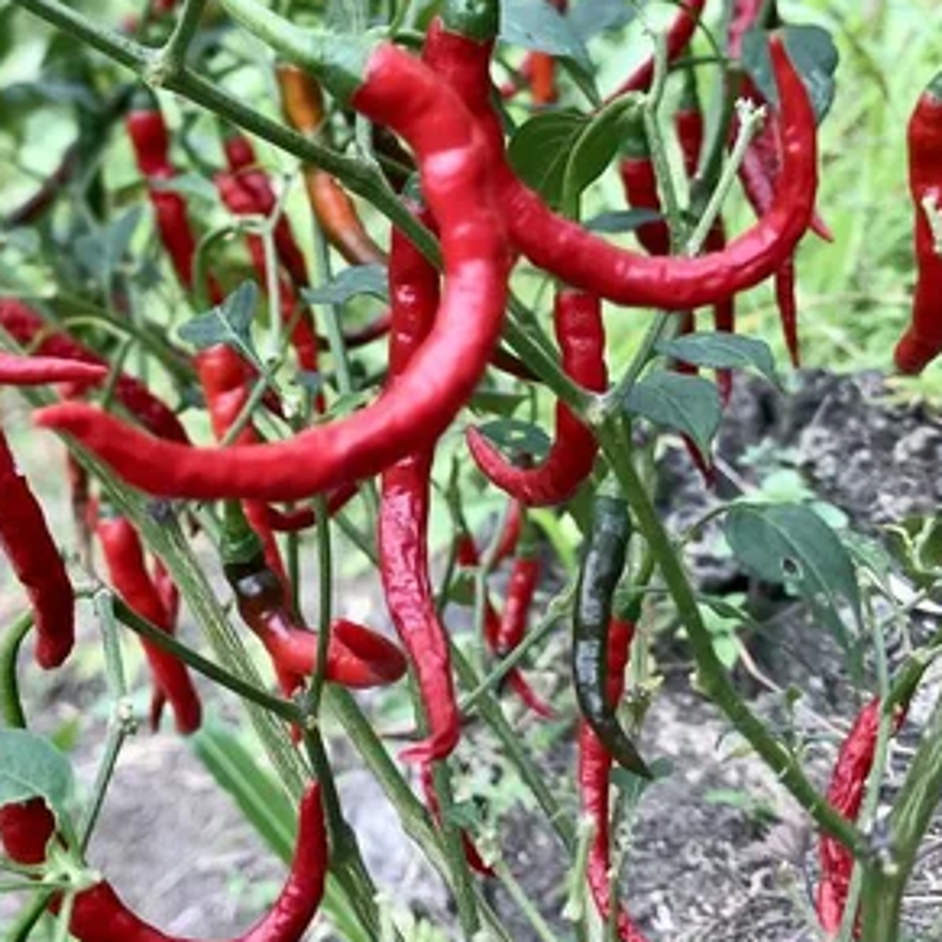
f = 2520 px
Q1. Depth of the dark red chili pepper at (412, 509) from the viewer?
[A] 30.1 cm
[B] 52.9 cm
A1. [B] 52.9 cm

Q2. Before I go further, how long is the dark red chili pepper at (412, 509)?
[A] 11.0 cm
[B] 21.2 cm
A2. [A] 11.0 cm

